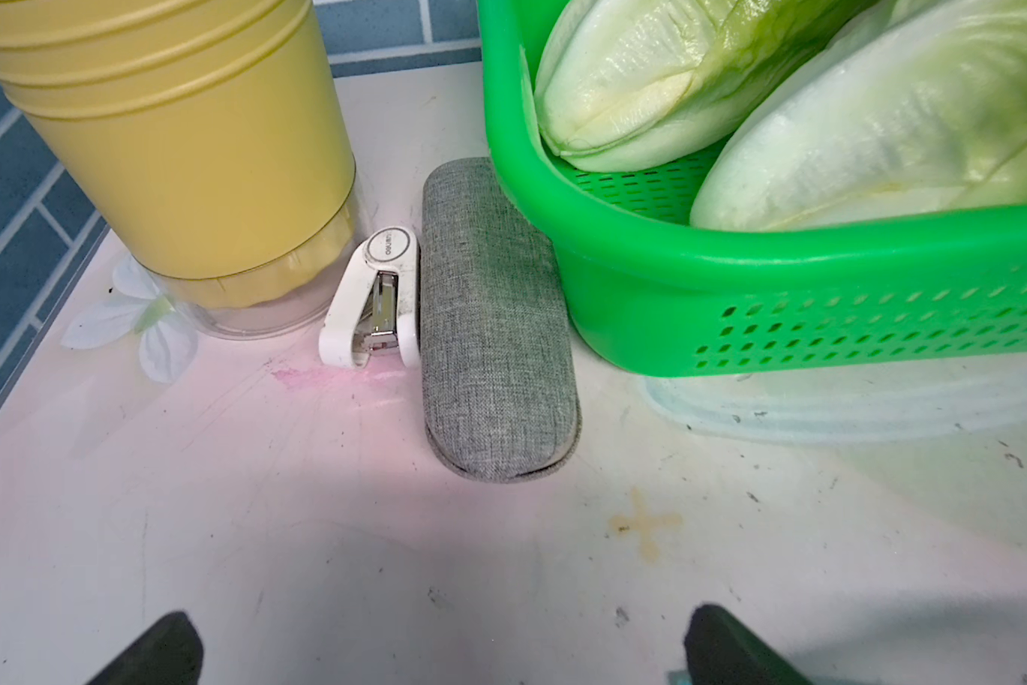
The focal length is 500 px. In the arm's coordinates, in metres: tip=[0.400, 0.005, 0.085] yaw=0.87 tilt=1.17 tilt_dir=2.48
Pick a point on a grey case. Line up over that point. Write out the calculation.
Grey case: at (490, 321)
Where the gripper would land: (468, 678)
Offset right in the image ≈ 0.014 m
Offset up in the image ≈ 0.101 m
Image right, in the arm's axes = (cos(yaw), sin(yaw)) = (cos(0.87), sin(0.87)) = (0.645, 0.764)
Image up, in the arm's axes = (-sin(yaw), cos(yaw)) = (-0.764, 0.645)
Move = offset right × image right + offset up × image up = 0.014 × (0.645, 0.764) + 0.101 × (-0.764, 0.645) = (-0.068, 0.076) m
Goal = tip + move = (0.400, 0.005) + (-0.068, 0.076) = (0.332, 0.081) m
Distance to move = √((-0.068)² + 0.076²) = 0.102 m
Already lined up (within 0.02 m)? 0.102 ≥ 0.02, so no
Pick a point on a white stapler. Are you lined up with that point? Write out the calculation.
White stapler: at (370, 298)
Where the gripper would land: (468, 678)
Offset right in the image ≈ -0.036 m
Offset up in the image ≈ 0.129 m
Image right, in the arm's axes = (cos(yaw), sin(yaw)) = (cos(0.87), sin(0.87)) = (0.645, 0.764)
Image up, in the arm's axes = (-sin(yaw), cos(yaw)) = (-0.764, 0.645)
Move = offset right × image right + offset up × image up = -0.036 × (0.645, 0.764) + 0.129 × (-0.764, 0.645) = (-0.122, 0.056) m
Goal = tip + move = (0.400, 0.005) + (-0.122, 0.056) = (0.278, 0.061) m
Distance to move = √((-0.122)² + 0.056²) = 0.134 m
Lined up (within 0.02 m)? 0.134 ≥ 0.02, so no
